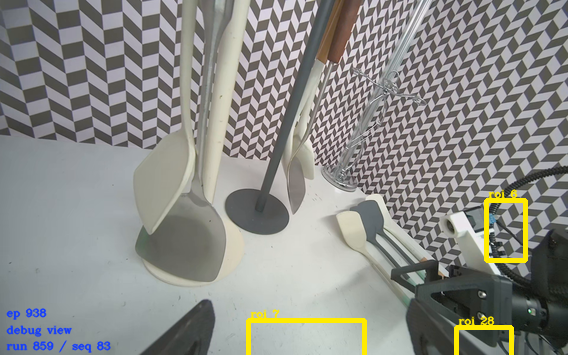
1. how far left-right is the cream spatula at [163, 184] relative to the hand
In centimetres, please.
Left: 14.1 cm.
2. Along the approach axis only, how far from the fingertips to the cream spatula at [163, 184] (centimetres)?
12.1 cm.
